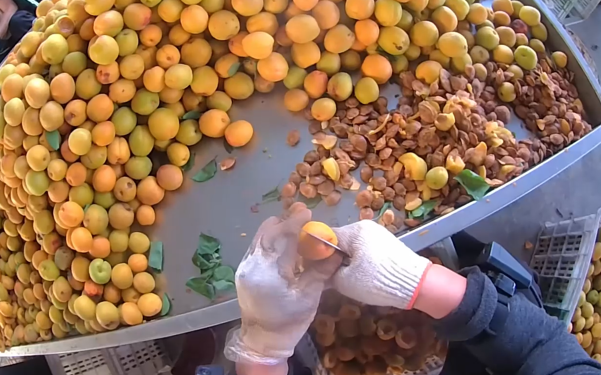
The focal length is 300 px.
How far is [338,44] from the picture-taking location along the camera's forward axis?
16.42 inches

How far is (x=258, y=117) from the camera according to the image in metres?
0.476

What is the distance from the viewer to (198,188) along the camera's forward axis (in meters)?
0.463

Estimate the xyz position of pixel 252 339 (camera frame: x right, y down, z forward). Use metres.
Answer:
(-0.044, 0.137, 0.245)

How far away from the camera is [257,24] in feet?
1.292

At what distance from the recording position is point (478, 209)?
1.146 ft

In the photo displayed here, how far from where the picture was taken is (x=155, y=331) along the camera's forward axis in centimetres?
36.8

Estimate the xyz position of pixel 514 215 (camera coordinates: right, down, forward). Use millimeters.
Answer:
(654, 88, 747)

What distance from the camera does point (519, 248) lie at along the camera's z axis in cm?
74.5

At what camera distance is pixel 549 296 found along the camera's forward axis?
21.74 inches

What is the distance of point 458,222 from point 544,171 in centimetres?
17.4

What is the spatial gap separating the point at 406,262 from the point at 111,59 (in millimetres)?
448

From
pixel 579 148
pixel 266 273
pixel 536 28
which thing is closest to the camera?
pixel 266 273

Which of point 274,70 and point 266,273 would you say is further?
point 274,70

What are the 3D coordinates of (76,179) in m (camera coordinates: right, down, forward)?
(-0.334, -0.012, 0.358)

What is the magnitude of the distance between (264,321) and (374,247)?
0.118 m

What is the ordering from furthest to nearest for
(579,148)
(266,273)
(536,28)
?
(536,28) → (579,148) → (266,273)

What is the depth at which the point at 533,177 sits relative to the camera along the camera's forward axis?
343mm

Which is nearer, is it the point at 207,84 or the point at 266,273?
the point at 266,273

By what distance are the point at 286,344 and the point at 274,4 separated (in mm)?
433

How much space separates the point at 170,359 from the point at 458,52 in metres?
1.107

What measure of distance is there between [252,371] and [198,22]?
44.2 centimetres
